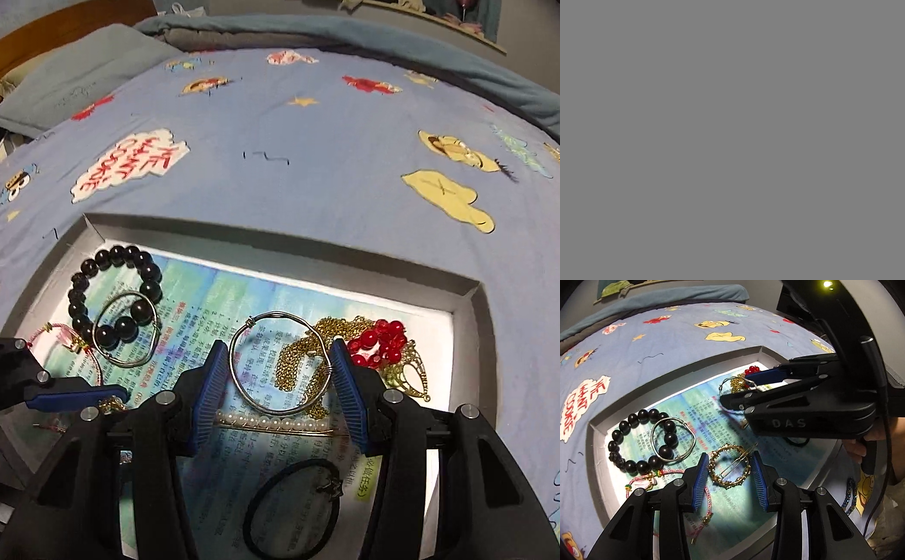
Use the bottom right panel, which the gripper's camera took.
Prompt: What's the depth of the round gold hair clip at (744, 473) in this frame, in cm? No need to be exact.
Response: 12

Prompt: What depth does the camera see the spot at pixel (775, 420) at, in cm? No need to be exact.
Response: 8

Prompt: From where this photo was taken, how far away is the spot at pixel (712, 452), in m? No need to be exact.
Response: 0.13

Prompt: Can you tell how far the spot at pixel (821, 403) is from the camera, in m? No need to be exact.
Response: 0.06

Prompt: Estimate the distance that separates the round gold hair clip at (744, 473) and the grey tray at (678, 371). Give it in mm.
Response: 141

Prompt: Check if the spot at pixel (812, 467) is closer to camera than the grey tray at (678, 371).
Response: Yes.

